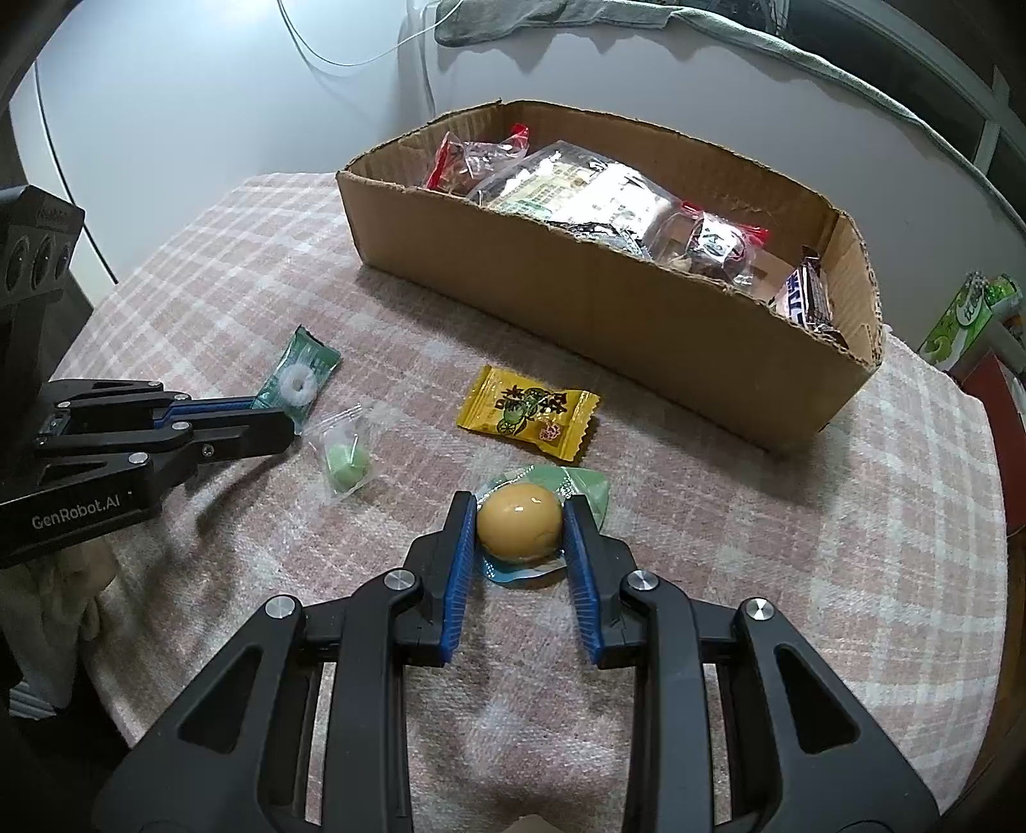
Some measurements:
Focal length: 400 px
Between the cardboard box at [710, 348] and the yolk-coloured ball snack at [521, 516], what's the distance?
a: 48 mm b: 83 mm
=> b: 83 mm
Of the small yellow snack packet at [507, 403] and the cardboard box at [710, 348], which sits deeper in the scene?
a: the cardboard box b: the small yellow snack packet
=> b: the small yellow snack packet
Work out how far the yolk-coloured ball snack at [521, 516] is from the camera's viewpoint.
a: 112 mm b: 245 mm c: 51 mm
=> a: 112 mm
Would the small yellow snack packet at [507, 403] go between two walls 10 mm apart?
a: Yes b: No
=> b: No
Give me the range from the camera to the green snack bag at [308, 362].
a: 268 mm b: 158 mm
=> b: 158 mm
Any idea how far the green snack bag at [308, 362] is from the small yellow snack packet at [507, 403]?
a: 43 mm b: 193 mm c: 91 mm d: 408 mm
=> c: 91 mm
I need the length of the small yellow snack packet at [507, 403].
a: 106 mm b: 230 mm c: 49 mm
=> c: 49 mm
